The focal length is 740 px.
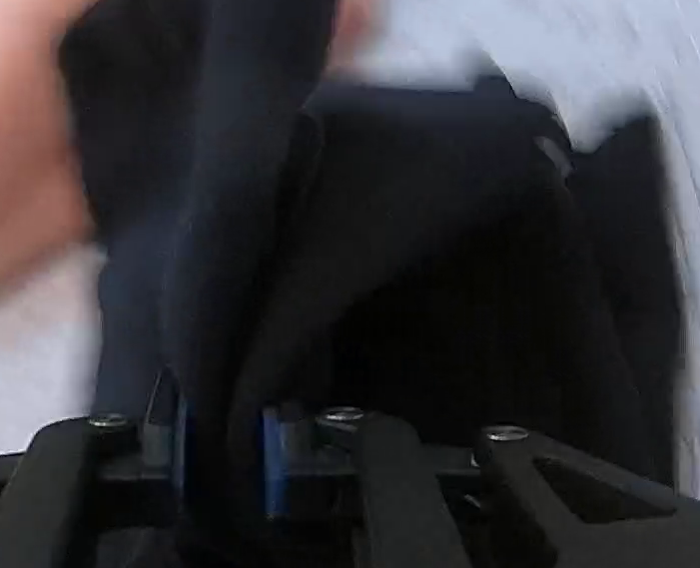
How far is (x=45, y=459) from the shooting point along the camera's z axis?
0.270 ft

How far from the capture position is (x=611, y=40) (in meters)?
0.304

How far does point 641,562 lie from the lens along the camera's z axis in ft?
0.215

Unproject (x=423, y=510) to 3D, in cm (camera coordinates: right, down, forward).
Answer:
(0.8, 2.4, 7.8)

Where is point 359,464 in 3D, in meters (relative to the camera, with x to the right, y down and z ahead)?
(0.002, 0.022, 0.092)

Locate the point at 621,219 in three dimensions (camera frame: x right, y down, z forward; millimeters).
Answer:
(95, -21, 249)

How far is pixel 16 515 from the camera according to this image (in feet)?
0.228

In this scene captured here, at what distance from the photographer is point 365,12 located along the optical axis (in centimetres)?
46.2

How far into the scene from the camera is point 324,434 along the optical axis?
0.103 m

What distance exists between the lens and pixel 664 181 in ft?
0.825

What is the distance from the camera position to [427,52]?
1.311ft

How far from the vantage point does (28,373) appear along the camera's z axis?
576 mm
